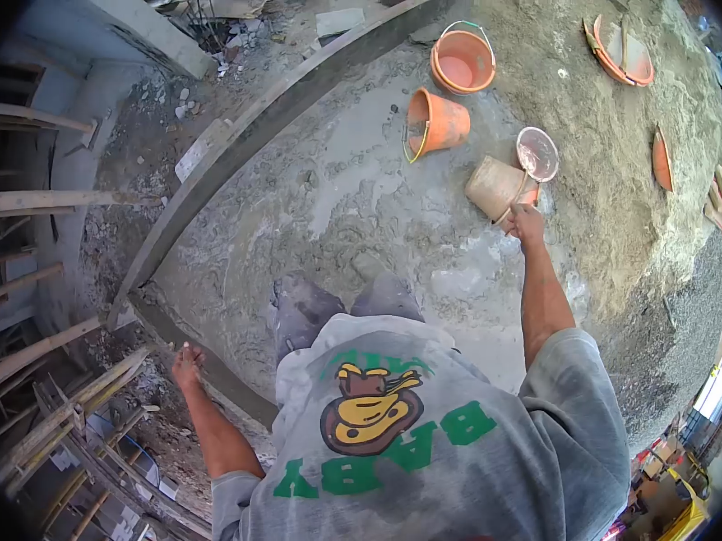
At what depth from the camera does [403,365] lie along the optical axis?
36.4 cm

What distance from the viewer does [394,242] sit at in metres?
1.174

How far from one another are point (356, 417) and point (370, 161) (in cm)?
104.0

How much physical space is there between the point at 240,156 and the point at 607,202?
1748 mm

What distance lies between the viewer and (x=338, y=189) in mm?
1121

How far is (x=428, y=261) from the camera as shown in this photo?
1185mm

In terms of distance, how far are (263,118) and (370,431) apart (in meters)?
0.984

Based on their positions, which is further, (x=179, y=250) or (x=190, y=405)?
(x=179, y=250)

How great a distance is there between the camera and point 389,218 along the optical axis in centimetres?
115.7

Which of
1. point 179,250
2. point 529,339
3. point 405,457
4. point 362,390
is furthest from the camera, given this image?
point 179,250

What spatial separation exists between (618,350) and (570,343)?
1819 millimetres

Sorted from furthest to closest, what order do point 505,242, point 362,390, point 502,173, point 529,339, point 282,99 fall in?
1. point 505,242
2. point 502,173
3. point 282,99
4. point 529,339
5. point 362,390

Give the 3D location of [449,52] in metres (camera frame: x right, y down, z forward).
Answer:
(0.404, -1.009, 0.942)

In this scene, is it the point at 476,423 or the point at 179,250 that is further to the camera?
the point at 179,250

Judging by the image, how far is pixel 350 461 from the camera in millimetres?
191

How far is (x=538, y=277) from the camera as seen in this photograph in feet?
1.259

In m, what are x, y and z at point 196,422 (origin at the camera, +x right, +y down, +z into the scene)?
(-0.280, 0.257, 0.360)

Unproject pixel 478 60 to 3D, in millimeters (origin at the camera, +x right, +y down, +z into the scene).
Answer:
(458, -832, 791)

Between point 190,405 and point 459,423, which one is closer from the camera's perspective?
point 459,423

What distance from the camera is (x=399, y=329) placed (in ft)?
1.604

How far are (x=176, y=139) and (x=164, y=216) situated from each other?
1.635ft

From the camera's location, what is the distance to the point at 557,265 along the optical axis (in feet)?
3.819

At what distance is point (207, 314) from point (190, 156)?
0.691 metres
